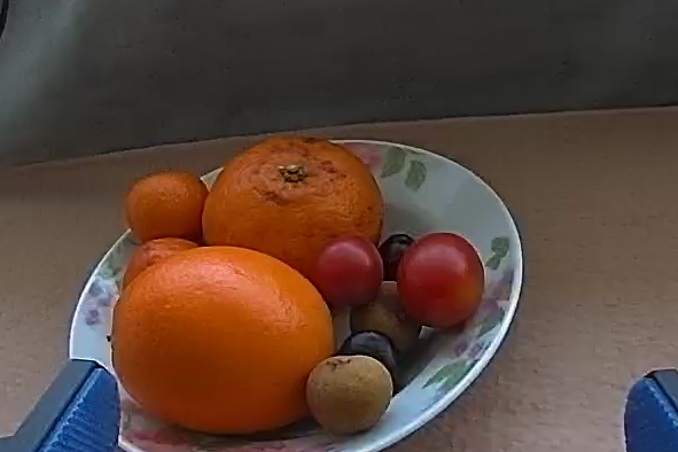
If the robot picked up the small round brown fruit at (347, 391) and set it down at the flowered plate at (429, 195), would the object move farther from the camera or closer to the camera? Farther
On screen, must the flowered plate at (429, 195) move down or up to reach the small round brown fruit at (347, 391)? Down
Does the small round brown fruit at (347, 391) come in narrower than 6 cm? Yes
